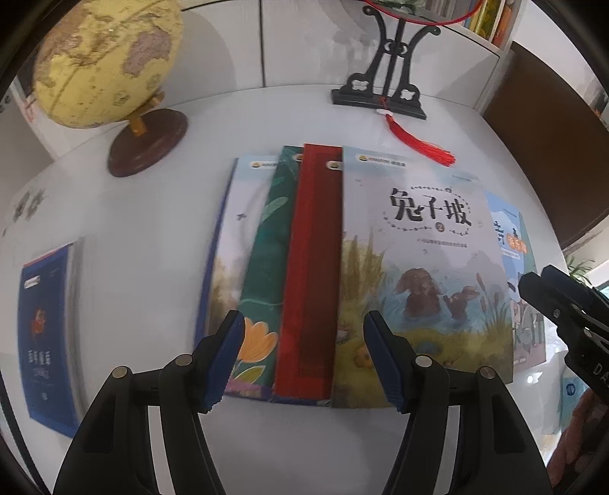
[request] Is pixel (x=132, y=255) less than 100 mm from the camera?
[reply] no
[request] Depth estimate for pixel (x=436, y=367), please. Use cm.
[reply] 6.8 cm
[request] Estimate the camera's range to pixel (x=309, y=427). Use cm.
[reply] 13.8 cm
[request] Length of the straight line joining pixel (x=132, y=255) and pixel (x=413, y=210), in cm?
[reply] 26.9 cm
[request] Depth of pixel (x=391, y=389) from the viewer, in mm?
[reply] 72 mm
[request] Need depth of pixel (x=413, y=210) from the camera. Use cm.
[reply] 18.5 cm
